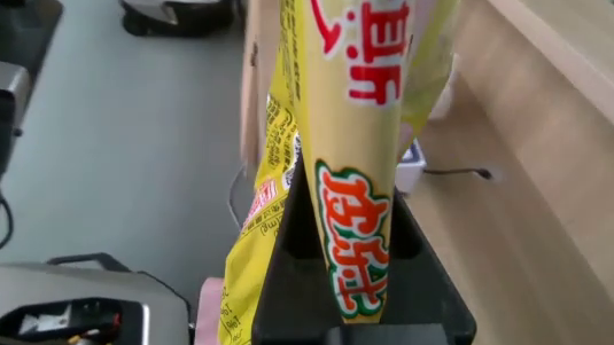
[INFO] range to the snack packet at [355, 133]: 5.1 centimeters.
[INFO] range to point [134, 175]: 140.0 centimeters.
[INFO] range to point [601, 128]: 52.6 centimeters.
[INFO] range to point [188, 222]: 131.2 centimeters.
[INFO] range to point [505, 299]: 48.9 centimeters.
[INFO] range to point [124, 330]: 95.8 centimeters.
